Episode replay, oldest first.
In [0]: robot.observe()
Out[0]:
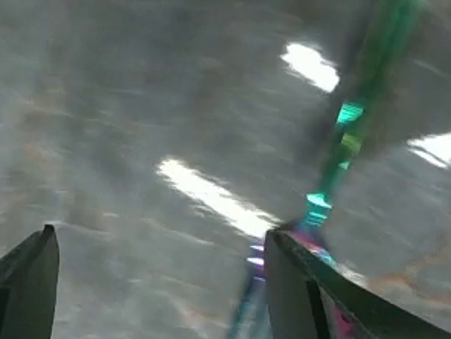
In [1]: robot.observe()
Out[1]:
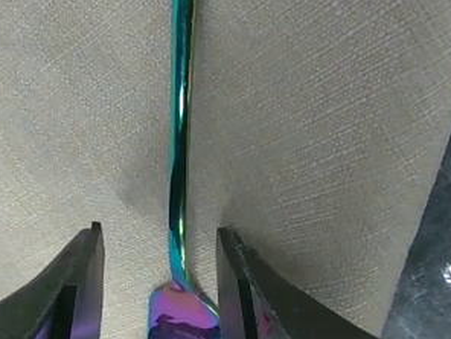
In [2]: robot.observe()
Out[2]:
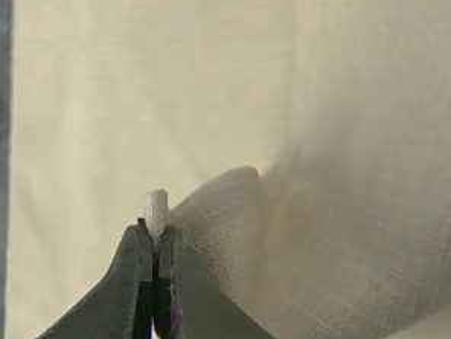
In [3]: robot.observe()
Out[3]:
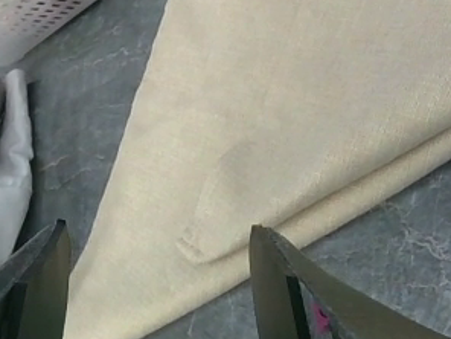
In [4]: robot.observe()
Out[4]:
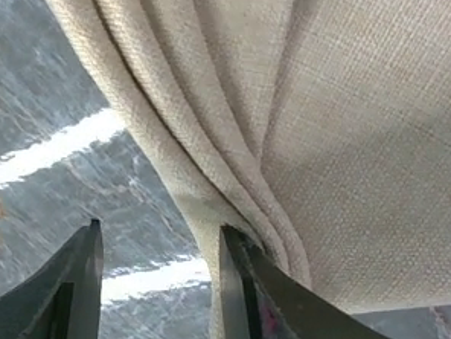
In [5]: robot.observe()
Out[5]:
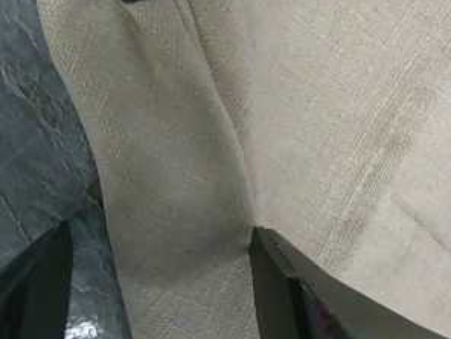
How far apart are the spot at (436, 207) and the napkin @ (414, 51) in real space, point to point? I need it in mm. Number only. 56
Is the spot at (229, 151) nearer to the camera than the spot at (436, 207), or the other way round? spot at (229, 151)
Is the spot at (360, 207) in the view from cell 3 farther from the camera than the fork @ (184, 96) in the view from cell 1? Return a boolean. true
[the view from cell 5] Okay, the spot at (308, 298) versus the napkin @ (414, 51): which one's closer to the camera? spot at (308, 298)
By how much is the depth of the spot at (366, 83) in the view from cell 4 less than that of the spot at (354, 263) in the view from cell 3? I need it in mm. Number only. 145
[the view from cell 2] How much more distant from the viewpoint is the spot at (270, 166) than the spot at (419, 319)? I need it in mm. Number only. 47
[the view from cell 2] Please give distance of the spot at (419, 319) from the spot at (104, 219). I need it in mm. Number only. 162
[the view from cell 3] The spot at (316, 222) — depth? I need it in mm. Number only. 280
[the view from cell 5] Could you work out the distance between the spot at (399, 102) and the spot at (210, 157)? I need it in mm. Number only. 67
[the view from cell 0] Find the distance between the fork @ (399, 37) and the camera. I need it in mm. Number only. 137
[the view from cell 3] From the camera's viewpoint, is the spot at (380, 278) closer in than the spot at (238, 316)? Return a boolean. true
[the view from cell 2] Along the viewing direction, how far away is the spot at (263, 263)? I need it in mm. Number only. 171
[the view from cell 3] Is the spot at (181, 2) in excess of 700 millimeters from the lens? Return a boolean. false
